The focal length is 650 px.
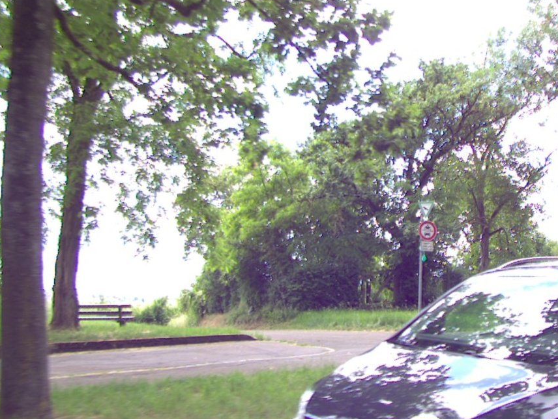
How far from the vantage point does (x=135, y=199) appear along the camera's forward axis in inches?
641

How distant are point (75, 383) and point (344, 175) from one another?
19.3m

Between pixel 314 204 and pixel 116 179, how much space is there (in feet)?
48.4

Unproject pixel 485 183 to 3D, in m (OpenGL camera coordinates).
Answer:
(11.00, 1.33, -33.71)

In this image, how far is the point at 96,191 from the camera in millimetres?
17332

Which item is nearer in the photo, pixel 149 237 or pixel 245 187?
pixel 149 237

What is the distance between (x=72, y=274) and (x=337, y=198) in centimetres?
1182

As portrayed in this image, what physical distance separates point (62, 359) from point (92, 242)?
6.13 m

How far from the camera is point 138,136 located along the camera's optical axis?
16961 mm

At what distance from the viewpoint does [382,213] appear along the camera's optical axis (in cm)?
2749

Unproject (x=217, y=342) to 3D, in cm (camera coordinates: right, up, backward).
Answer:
(-149, -312, -1580)

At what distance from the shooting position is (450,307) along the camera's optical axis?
4.62 metres

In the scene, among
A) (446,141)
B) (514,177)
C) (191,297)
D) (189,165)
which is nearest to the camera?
(189,165)

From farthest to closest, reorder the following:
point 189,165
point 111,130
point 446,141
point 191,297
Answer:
point 191,297 → point 446,141 → point 189,165 → point 111,130

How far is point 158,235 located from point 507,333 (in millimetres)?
14918

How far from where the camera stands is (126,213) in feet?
52.6

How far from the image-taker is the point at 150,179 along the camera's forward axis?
55.0 ft

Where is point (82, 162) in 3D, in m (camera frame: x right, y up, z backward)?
(-5.17, 1.15, -17.92)

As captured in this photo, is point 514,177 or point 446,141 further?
point 514,177

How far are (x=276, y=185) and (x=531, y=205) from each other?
549 inches

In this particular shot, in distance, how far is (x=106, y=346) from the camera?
1603cm

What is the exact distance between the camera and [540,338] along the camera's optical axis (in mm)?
4771

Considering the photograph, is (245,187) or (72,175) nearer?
(72,175)
